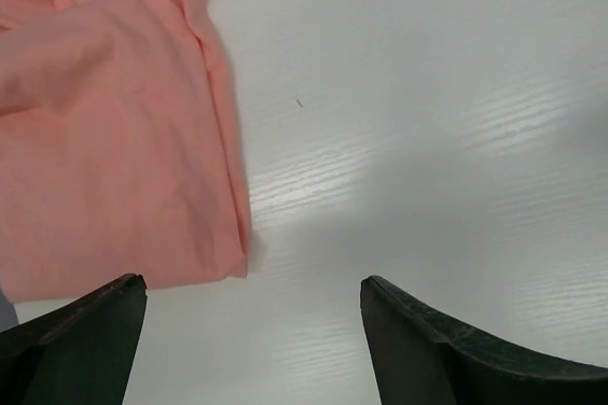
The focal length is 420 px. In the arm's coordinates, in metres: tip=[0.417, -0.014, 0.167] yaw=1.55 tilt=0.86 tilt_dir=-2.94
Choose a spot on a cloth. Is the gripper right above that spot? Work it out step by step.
Cloth: pixel (80, 127)
Spot straight below the gripper: (311, 244)
Offset right in the image ≈ -0.150 m
Offset up in the image ≈ 0.081 m
Image right, in the arm's axes = (cos(yaw), sin(yaw)) = (cos(1.55), sin(1.55)) = (0.021, 1.000)
Image up, in the arm's axes = (-sin(yaw), cos(yaw)) = (-1.000, 0.021)
Move = offset right * image right + offset up * image up = -0.150 * (0.021, 1.000) + 0.081 * (-1.000, 0.021) = (-0.084, -0.148) m
Goal = tip + move = (0.417, -0.014) + (-0.084, -0.148) = (0.333, -0.162) m
Length of the move = sqrt((-0.084)^2 + (-0.148)^2) = 0.170 m
Lined up (within 0.02 m)? 0.170 >= 0.02, so no
